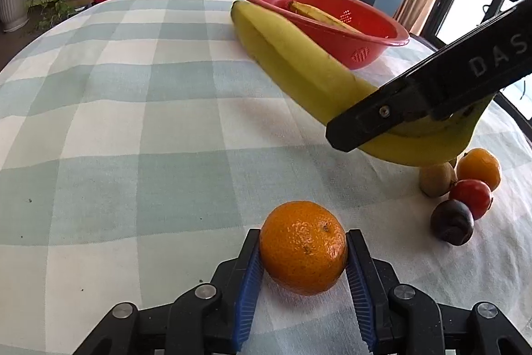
Prompt: If a vertical crop line were drawn between the orange near (303, 250) and the tomato near (471, 192), which side, left or right, should you keep to retain the tomato near (471, 192)?
[1] right
[2] left
Response: [1]

Prompt: If a robot misplaced the dark fruit near (450, 221) onto the orange near (303, 250)'s location, which direction in the image fixes it, right or left?
[1] left
[2] right
Response: [2]

Prompt: Which of the dark fruit near (450, 221) or the orange near (303, 250) could the wrist camera touch with a shorter straight move?
[1] the dark fruit
[2] the orange
Response: [2]

Prompt: Sweeping your gaze down the frame from its upper edge, which would you notice first, the orange near (303, 250) or the tomato near (471, 192)?
[1] the tomato
[2] the orange
Response: [1]

